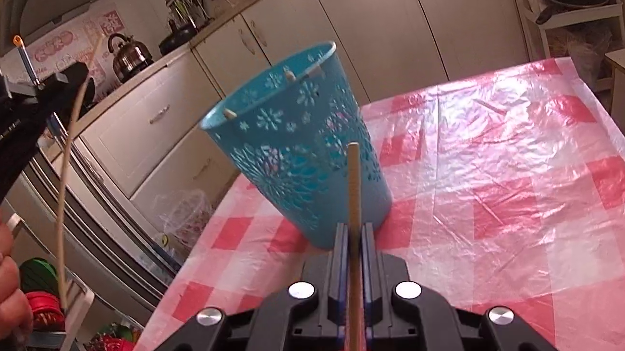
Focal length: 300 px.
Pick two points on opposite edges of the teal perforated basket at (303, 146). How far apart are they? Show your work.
True span ≈ 10.1 cm
Edges: (250, 181), (365, 125)
Span in pixels = √((365 − 250)² + (181 − 125)²) = 128 px
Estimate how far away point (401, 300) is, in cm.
7.0
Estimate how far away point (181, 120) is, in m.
1.20
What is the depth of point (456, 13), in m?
0.96
